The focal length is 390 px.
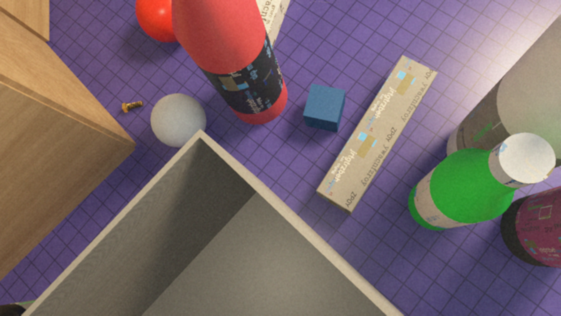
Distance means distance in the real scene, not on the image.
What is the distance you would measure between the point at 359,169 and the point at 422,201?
0.262 ft

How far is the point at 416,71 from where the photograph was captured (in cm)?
44.5

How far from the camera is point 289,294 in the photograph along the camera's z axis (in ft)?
1.47

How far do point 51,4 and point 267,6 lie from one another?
0.35 metres

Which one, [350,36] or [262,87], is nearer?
[262,87]

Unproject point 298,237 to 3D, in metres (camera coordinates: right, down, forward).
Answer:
(0.022, 0.094, 0.459)

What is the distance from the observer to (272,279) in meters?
0.45

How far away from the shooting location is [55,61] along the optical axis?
20.83 inches

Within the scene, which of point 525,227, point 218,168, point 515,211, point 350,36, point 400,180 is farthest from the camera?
point 350,36

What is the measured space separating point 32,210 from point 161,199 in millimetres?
260

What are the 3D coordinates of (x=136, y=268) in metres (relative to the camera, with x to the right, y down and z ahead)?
(-0.130, 0.099, 0.350)

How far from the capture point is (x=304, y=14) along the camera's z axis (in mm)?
529

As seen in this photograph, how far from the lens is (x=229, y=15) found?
0.994 feet

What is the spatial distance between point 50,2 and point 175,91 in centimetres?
26.8

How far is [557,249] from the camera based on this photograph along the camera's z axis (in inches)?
12.92

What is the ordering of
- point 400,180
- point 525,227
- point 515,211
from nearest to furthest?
point 525,227 < point 515,211 < point 400,180

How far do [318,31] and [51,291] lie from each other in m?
0.42

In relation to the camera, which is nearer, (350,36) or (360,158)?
(360,158)

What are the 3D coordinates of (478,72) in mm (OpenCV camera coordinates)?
(240, -104, 475)

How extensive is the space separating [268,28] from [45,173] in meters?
0.31

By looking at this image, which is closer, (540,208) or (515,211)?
(540,208)

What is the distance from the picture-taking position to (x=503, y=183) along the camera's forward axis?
0.24 meters

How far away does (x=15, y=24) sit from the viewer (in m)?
0.52
